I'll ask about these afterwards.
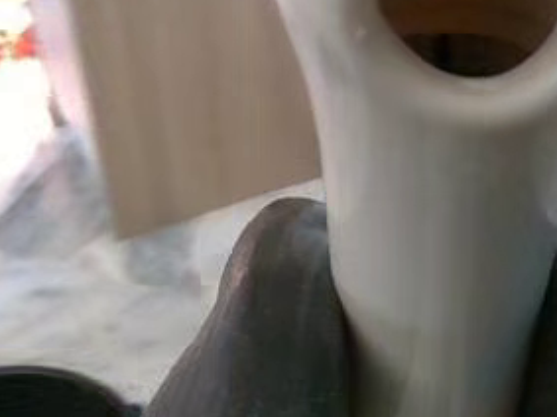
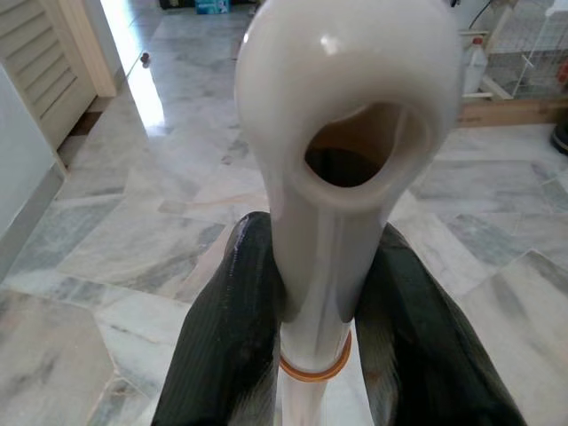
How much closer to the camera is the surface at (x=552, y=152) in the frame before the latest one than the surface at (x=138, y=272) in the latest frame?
101.3 centimeters
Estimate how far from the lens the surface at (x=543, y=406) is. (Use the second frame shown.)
79.9 centimeters
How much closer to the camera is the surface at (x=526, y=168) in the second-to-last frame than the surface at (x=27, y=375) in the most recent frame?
80.3 centimeters
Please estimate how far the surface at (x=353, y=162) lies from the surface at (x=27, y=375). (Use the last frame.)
109.4 centimeters
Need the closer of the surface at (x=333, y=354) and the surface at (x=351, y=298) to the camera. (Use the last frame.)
The surface at (x=351, y=298)
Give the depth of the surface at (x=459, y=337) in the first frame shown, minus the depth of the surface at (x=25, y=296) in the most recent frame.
-94.9 centimeters
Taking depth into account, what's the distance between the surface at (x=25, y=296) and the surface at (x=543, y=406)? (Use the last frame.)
132.9 centimeters
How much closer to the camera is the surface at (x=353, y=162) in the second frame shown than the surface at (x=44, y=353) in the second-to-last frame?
106.3 centimeters
